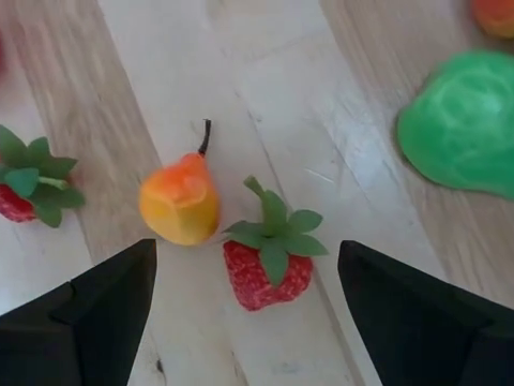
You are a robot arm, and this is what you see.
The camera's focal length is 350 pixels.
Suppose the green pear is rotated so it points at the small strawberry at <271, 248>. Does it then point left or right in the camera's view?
left
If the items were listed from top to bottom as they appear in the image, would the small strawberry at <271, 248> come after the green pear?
yes
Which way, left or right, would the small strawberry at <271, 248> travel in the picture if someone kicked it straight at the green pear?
right
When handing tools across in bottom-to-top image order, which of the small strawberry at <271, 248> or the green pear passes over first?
the small strawberry
